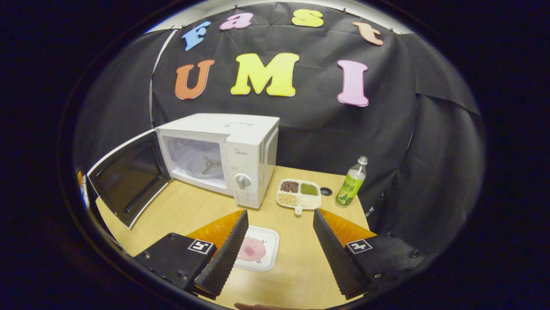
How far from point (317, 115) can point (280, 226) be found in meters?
0.533

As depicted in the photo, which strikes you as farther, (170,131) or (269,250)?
(170,131)

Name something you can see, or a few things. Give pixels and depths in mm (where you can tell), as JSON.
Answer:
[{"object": "small dark ring", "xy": [326, 191]}, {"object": "green bottle", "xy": [351, 182], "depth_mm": 369}, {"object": "white microwave", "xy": [223, 150], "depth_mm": 326}, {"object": "white square plate", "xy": [257, 253], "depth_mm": 243}]

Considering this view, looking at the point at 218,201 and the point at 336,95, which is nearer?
the point at 218,201

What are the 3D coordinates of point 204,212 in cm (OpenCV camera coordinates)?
(-22.6, 19.7, 35.5)

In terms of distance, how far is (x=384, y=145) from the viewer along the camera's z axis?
1.884ft

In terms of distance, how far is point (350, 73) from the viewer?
45.5 centimetres

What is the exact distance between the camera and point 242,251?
0.799 ft

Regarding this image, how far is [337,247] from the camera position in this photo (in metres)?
0.068

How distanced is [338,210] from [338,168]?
0.339 metres

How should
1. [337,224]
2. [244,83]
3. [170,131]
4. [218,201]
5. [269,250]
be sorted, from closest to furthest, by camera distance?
[337,224] < [269,250] < [170,131] < [218,201] < [244,83]

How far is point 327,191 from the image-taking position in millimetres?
505

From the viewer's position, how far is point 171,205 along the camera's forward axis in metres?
0.343

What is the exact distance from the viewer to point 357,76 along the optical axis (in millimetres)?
451

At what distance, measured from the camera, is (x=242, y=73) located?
0.555 m

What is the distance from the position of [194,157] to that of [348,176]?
0.628 metres

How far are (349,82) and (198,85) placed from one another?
2.623ft

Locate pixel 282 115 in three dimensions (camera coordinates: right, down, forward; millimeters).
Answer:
(26, -222, 623)
